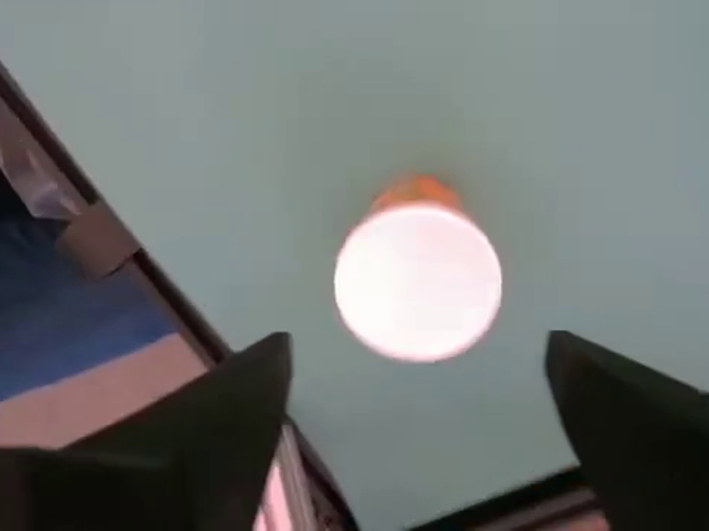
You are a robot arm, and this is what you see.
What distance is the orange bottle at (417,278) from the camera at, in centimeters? 12.0 cm
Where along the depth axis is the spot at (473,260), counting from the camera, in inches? 4.6 in
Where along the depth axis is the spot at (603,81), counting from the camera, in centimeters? 15.4 cm
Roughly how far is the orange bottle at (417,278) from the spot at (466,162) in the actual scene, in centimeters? 6.8 cm
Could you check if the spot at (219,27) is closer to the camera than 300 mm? yes
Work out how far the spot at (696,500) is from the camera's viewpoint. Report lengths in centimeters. 6.1 cm
